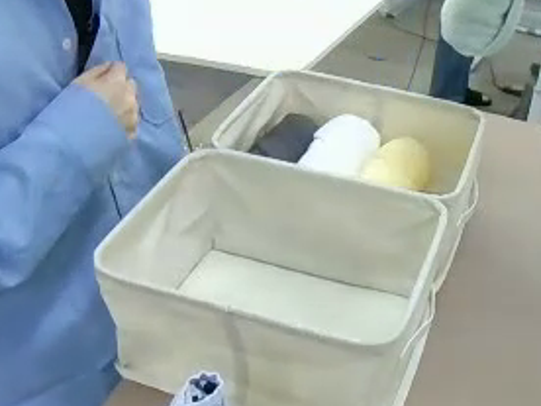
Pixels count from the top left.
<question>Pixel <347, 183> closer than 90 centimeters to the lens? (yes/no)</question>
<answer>Yes.</answer>
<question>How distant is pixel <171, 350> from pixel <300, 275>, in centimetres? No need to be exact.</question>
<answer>About 22 centimeters.</answer>
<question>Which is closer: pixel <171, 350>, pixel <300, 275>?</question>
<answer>Pixel <171, 350>.</answer>
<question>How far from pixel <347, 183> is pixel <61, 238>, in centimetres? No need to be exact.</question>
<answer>About 30 centimeters.</answer>
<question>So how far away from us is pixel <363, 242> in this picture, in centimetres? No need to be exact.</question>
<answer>About 74 centimeters.</answer>
